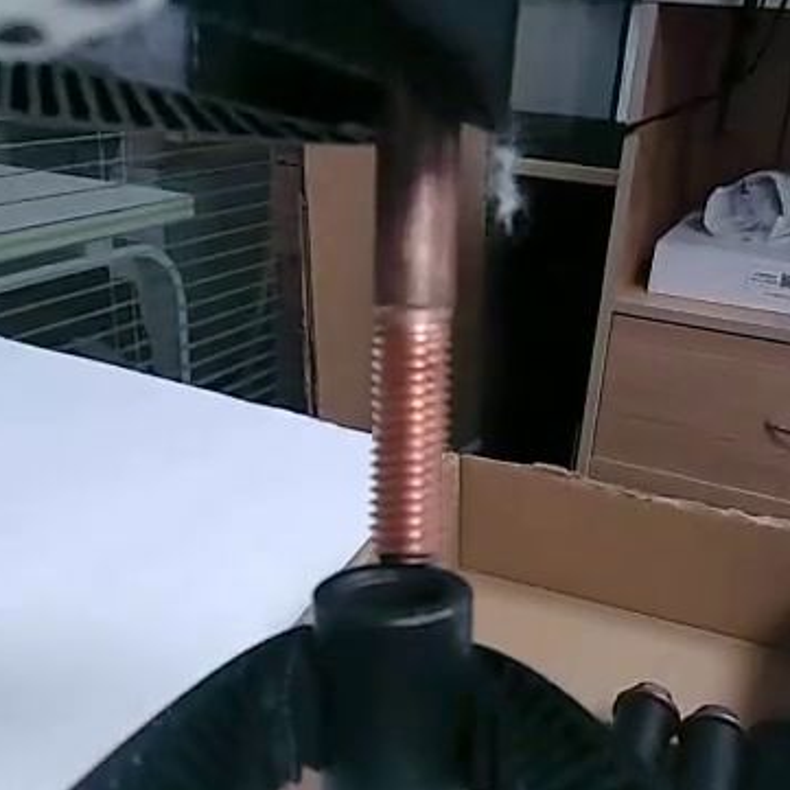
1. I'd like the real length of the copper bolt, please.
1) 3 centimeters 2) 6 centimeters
2
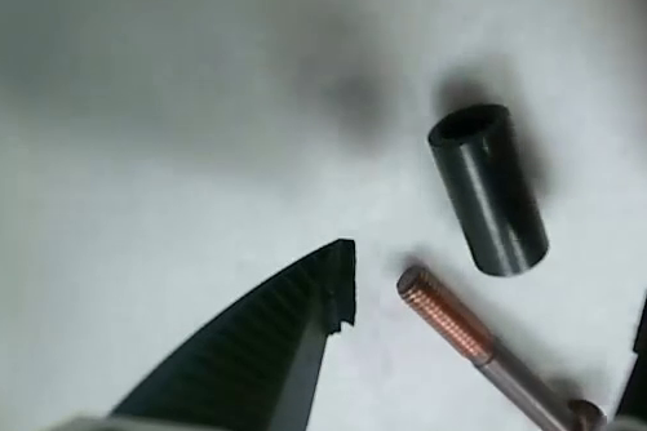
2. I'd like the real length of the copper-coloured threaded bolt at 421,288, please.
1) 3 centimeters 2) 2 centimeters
1
